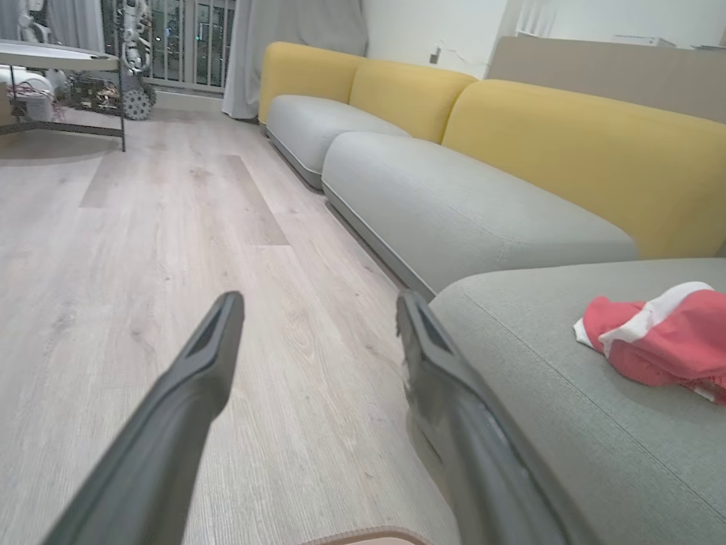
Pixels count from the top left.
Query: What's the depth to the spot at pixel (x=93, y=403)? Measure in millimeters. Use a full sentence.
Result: From the lens, the spot at pixel (x=93, y=403) is about 685 millimeters away.
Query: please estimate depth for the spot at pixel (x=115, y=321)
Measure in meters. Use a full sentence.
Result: The spot at pixel (x=115, y=321) appears at a camera distance of 0.877 meters.
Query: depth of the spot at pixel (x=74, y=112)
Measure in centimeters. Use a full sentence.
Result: The camera is separated from the spot at pixel (x=74, y=112) by 247.5 centimeters.
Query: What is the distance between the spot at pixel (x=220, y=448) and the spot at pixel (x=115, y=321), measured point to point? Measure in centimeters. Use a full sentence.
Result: The distance separating the spot at pixel (x=220, y=448) and the spot at pixel (x=115, y=321) is roughly 44.1 centimeters.
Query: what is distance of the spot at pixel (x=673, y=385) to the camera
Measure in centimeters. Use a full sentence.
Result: In camera coordinates, the spot at pixel (x=673, y=385) has a depth of 48.4 centimeters.
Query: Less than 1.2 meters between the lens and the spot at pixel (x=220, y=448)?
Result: yes
